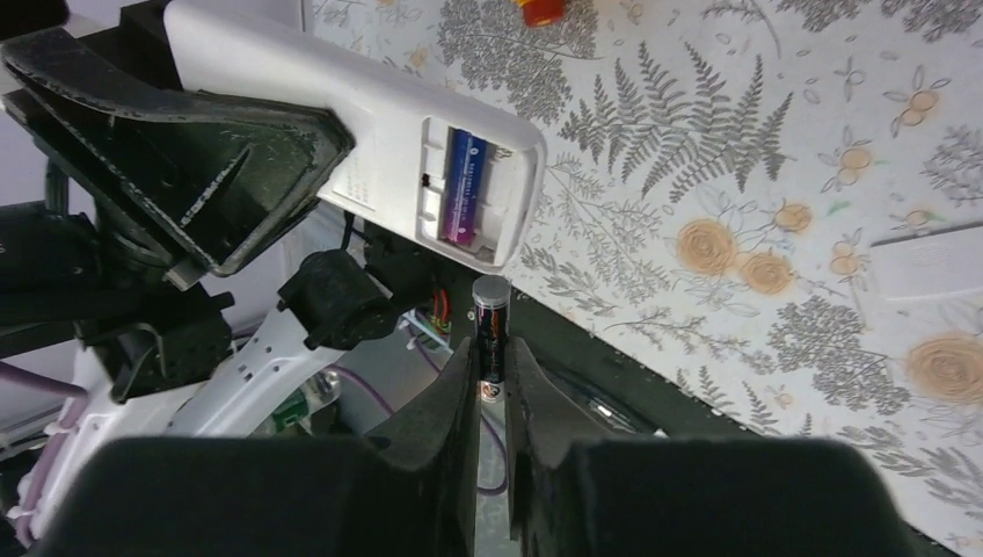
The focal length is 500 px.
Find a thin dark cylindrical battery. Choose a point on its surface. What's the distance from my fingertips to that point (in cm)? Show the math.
Where the fingertips would meet: at (493, 346), depth ~ 14.9 cm
Thin dark cylindrical battery: at (493, 289), depth ~ 13.6 cm
Forward = object depth - fingertip depth = 13.6 - 14.9 = -1.3 cm
Right of the fingertips ~ 0.0 cm
Down from the fingertips ~ -1.7 cm
Straight-line distance = sqrt(forward**2 + right**2 + down**2) = sqrt((-1.3)**2 + 0.0**2 + (-1.7)**2) = 2.1 cm
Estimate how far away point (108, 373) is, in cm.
30.7
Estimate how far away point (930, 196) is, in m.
0.25
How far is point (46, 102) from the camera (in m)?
0.17
